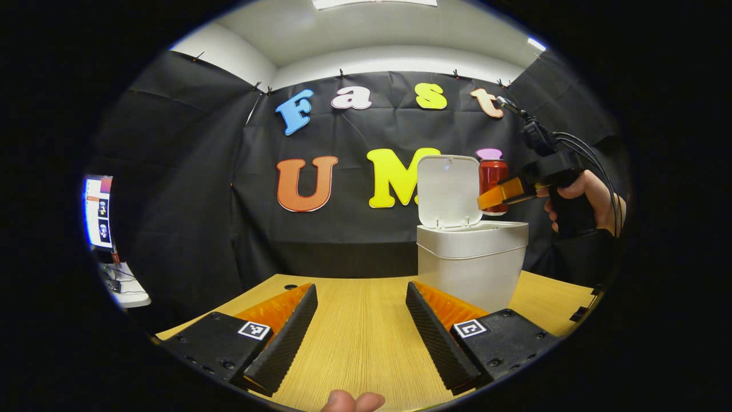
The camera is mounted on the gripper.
Input: Please compute the straight-line distance between the bin at column 472, row 263 and the bench at column 355, row 343.
A) 9.7 cm B) 16.8 cm C) 29.2 cm D) 50.8 cm
Output: C)
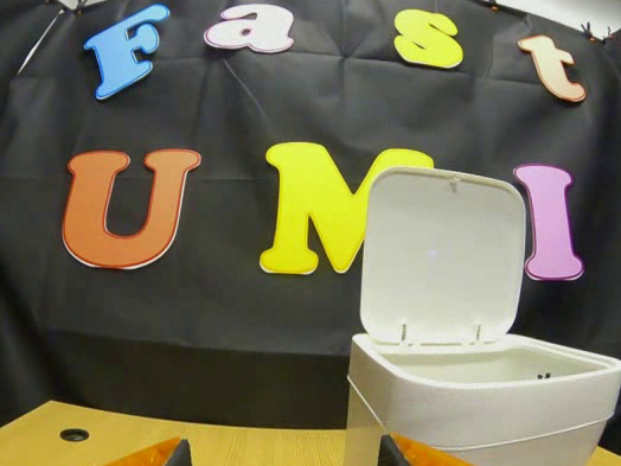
Input: Please compute the straight-line distance between the spot at column 170, row 280 and the spot at column 106, row 370.
A) 12.2 cm B) 55.0 cm C) 116.9 cm D) 25.9 cm
Output: D)
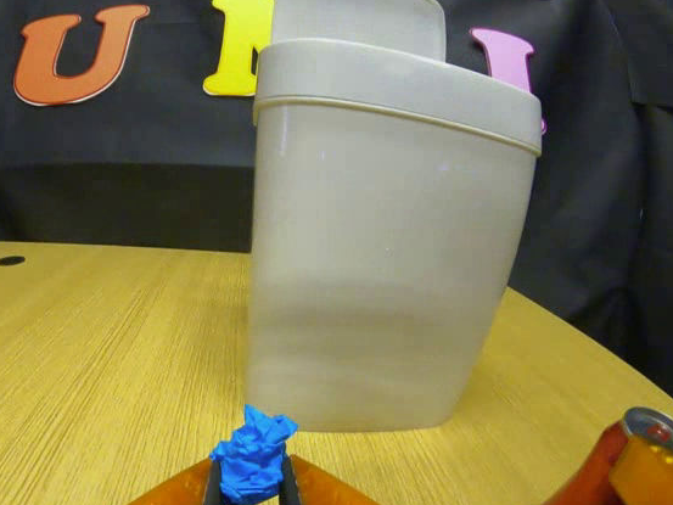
Input: Please compute the straight-line distance between the spot at column 211, row 425 and the bin at column 386, row 248.
A) 18.0 cm B) 26.2 cm
Output: A)
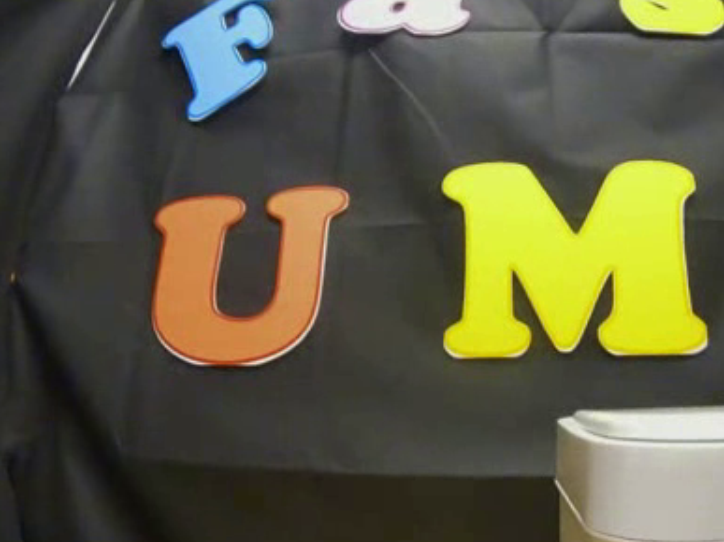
Input: Please compute the straight-line distance between the spot at column 204, row 28 and the spot at column 159, row 4.
A) 33.7 cm B) 15.8 cm
Output: B)
